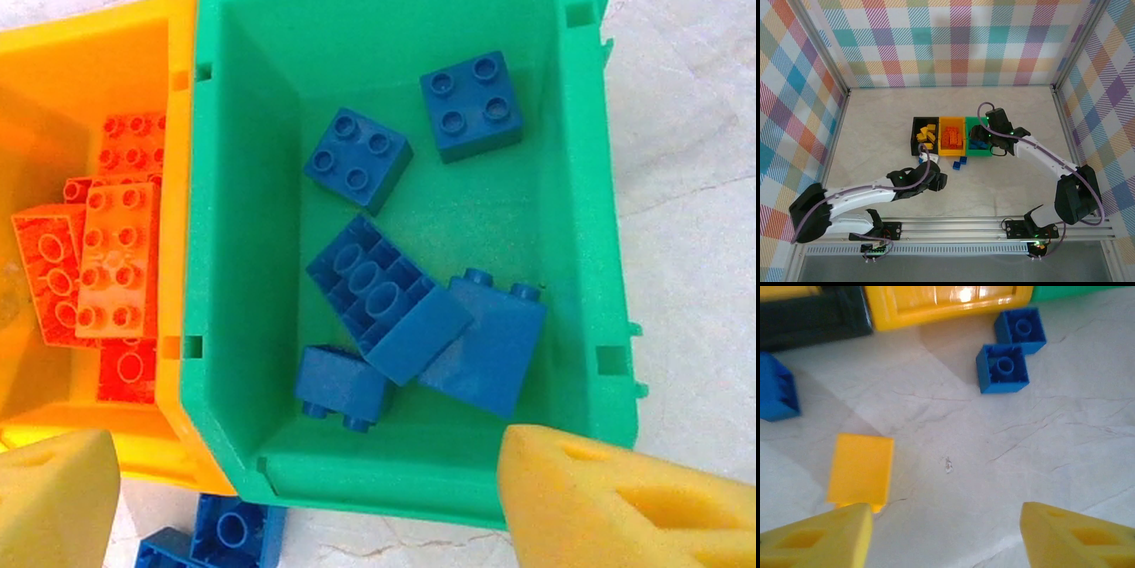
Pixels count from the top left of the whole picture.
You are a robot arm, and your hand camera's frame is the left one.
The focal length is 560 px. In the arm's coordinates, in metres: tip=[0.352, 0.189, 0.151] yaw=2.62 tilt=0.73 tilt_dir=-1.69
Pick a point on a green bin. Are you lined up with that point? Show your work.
Green bin: at (261, 188)
Where the gripper would land if it went straight down: (420, 402)
Offset right in the picture ≈ -0.047 m
Offset up in the picture ≈ 0.078 m
Picture right, in the arm's axes = (cos(yaw), sin(yaw)) = (cos(2.62), sin(2.62)) = (-0.867, 0.498)
Picture up, in the arm's axes = (-sin(yaw), cos(yaw)) = (-0.498, -0.867)
Move = offset right * picture right + offset up * picture up = -0.047 * (-0.867, 0.498) + 0.078 * (-0.498, -0.867) = (0.002, -0.091) m
New position = tip + move = (0.352, 0.189) + (0.002, -0.091) = (0.354, 0.098) m
Length of the move = sqrt(0.002^2 + (-0.091)^2) = 0.091 m
Lined up (within 0.02 m)? 0.091 >= 0.02, so no
